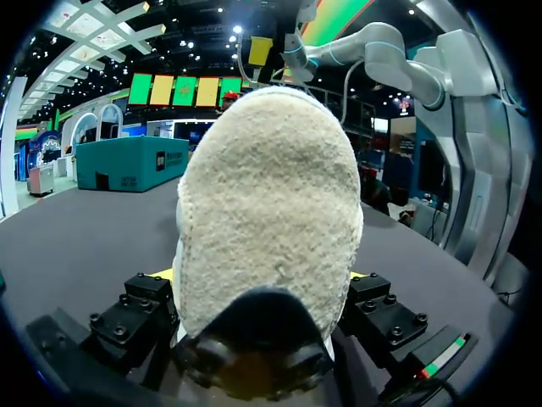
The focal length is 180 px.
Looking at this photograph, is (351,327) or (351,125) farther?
(351,125)

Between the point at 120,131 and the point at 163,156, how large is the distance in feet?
18.589

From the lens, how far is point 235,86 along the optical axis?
424.9 cm

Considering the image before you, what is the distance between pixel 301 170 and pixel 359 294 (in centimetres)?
5.9

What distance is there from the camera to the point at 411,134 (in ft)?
8.266

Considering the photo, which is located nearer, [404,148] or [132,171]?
[132,171]

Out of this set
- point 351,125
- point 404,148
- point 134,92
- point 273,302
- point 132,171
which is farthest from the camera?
point 134,92

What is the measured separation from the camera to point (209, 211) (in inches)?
1.97

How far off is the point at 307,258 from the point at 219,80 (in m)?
5.521

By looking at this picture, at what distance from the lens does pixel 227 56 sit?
3.865 meters

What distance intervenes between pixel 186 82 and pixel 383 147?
5.514m

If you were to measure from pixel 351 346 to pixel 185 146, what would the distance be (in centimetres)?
73.8

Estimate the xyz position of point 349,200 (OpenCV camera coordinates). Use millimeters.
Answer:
(28, -1, 56)

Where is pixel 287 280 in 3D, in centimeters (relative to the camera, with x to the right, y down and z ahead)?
(0.6, 2.2, 4.9)

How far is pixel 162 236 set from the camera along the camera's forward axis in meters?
0.196

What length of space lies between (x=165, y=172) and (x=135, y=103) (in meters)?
5.687

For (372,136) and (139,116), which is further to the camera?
(139,116)

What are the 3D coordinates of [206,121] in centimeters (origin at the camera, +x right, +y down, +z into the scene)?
(-156.6, -213.8, 419.3)

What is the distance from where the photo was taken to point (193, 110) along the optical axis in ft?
13.813

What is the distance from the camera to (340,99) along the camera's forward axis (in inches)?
82.70

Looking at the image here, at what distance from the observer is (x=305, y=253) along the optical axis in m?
0.051

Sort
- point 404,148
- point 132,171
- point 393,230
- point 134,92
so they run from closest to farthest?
point 393,230 → point 132,171 → point 404,148 → point 134,92

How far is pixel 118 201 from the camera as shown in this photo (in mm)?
291
